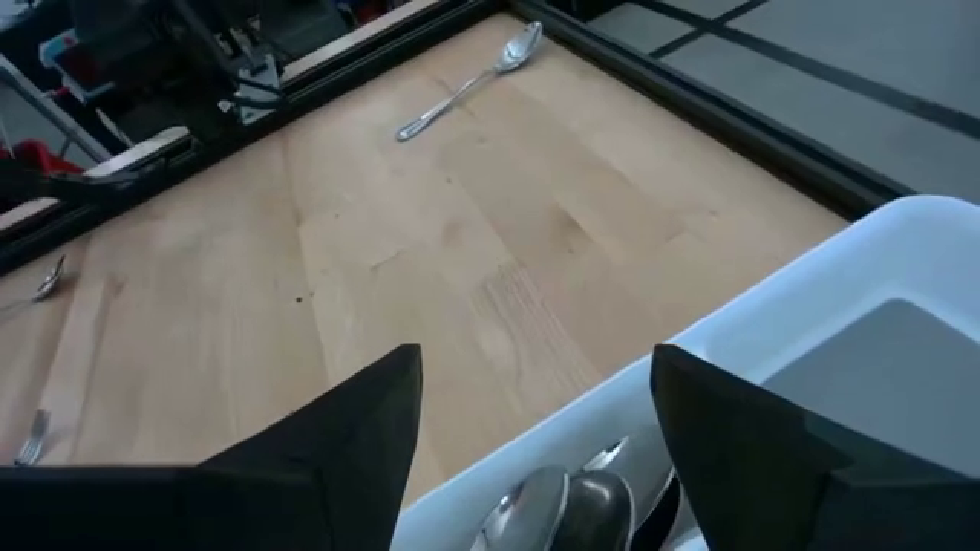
Only counting the approach direction, the shiny spoon seen at (597, 521) is forward of the fingertip plane by 3.2 cm.
To line up with the slim silver handle, the gripper must shift left.
Compared with the fingertips, the fork seen at (25, 453) sits off to the side by 34.7 cm left.
Centering the tool tip on the shiny spoon seen at (597, 521) calls for a sideways translation of 2.5 cm right.
For the fingertips to be even with the slim silver handle, the arm must advance 40.1 cm.
